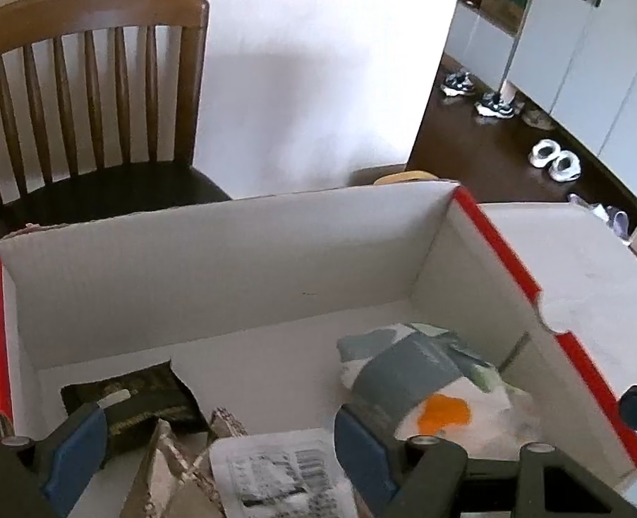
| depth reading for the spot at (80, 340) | 28 centimeters |
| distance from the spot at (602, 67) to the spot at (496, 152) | 64 centimeters |
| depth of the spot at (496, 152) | 226 centimeters |
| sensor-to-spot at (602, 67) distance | 191 centimeters |
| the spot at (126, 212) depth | 87 centimeters |
